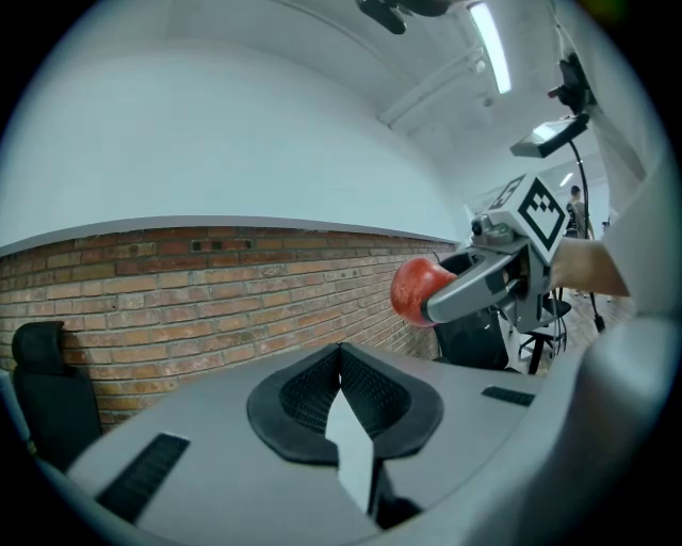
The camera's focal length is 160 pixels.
<question>How much distance lies between the apple at (x=415, y=290) and the brick wall at (x=192, y=287), point to point (cm)? Just the number.</question>
<answer>65.1</answer>
<question>What's the depth of the brick wall at (x=192, y=287) in this frame (cm)? Just the number.</question>
<answer>44.1</answer>
<question>I'd like to know the distance between pixel (x=203, y=192) and pixel (x=306, y=370). In cm, please. Just the number.</question>
<answer>58.9</answer>
<question>Tell me if the apple at (x=415, y=290) is beyond 6.4 centimeters from the camera. (yes/no)</question>
<answer>yes</answer>
<question>camera to pixel (x=360, y=419) distance pls
In cm, please. Just the number.</question>
<answer>7.9</answer>
<question>Tell me if pixel (x=306, y=370) is beyond 3.4 centimeters from the camera. (yes/no)</question>
<answer>yes</answer>
<question>Which is closest to the camera between pixel (x=203, y=192) and pixel (x=429, y=138)?</question>
<answer>pixel (x=203, y=192)</answer>
<question>Estimate the camera's range to pixel (x=292, y=197). In cm, please. Just the number.</question>
<answer>58.1</answer>
